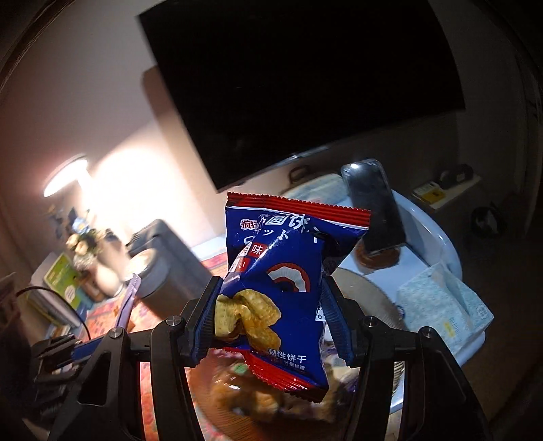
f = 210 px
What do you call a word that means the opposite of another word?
A word that means the opposite of another word is called an antonym.
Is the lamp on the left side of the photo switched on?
Yes, it is on.
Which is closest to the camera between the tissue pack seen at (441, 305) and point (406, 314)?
I'd say the tissue pack seen at (441, 305).
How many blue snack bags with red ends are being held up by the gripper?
One
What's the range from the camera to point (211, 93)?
Close to 37.1 centimetres.
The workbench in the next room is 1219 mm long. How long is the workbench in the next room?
The workbench in the next room is 1219 mm long.
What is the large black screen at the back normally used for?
It is normally used for showing pictures or video.
